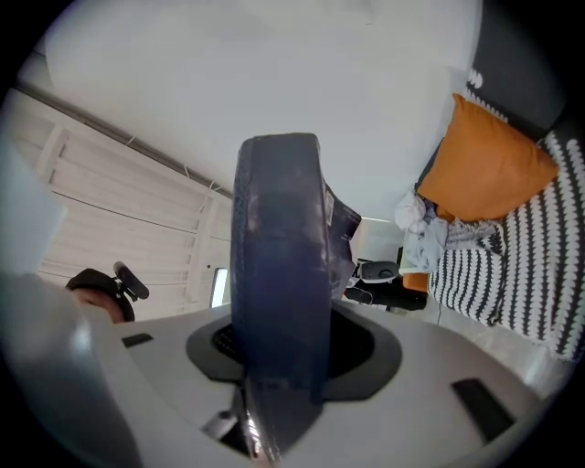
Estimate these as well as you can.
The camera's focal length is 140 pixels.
Question: For the surface at (x=409, y=227) and the surface at (x=272, y=260), which is farther from the camera? Tell me briefly.
Answer: The surface at (x=409, y=227).

Question: the depth at the surface at (x=274, y=255)? Tell me briefly.
Answer: 6.5 centimeters, roughly.

Question: Find the depth of the surface at (x=286, y=224). Answer in a sentence.
Answer: I'd estimate 6.7 centimeters.

Question: Looking at this photo, what's the depth of the surface at (x=250, y=249)? Answer in a sentence.
Answer: The surface at (x=250, y=249) sits about 6.5 centimeters away.

